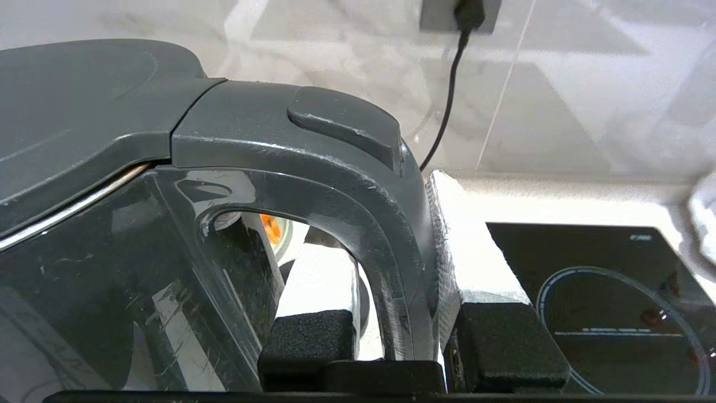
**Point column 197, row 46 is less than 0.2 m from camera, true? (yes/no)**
No.

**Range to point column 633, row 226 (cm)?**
57.7 cm.

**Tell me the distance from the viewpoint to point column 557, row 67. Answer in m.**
0.468 m.

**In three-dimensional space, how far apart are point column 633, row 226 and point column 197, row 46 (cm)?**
69.6 cm.

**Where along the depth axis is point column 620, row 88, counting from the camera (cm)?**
48.9 cm.

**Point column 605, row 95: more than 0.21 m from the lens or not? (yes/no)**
Yes.

